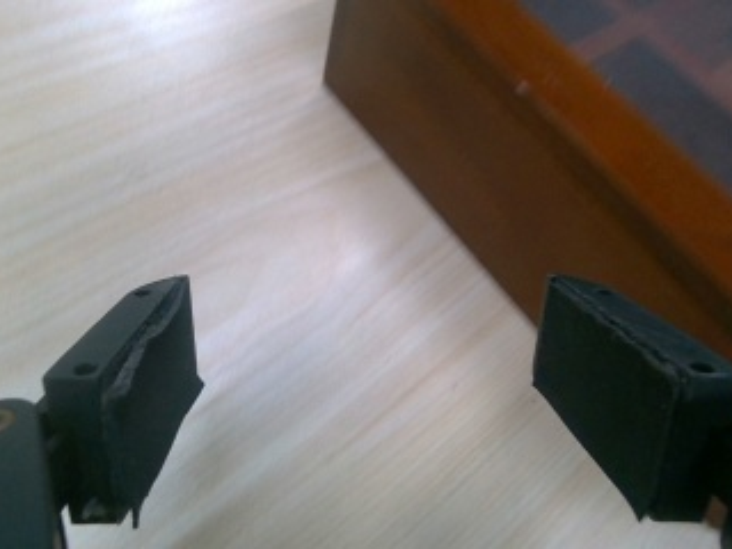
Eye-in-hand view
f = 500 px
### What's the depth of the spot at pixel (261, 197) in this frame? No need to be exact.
17 cm

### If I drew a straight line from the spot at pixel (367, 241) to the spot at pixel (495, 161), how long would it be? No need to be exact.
5 cm

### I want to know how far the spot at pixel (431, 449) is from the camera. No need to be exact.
15 cm

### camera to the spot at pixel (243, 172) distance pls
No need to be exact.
17 cm

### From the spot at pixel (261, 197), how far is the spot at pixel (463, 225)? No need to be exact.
7 cm

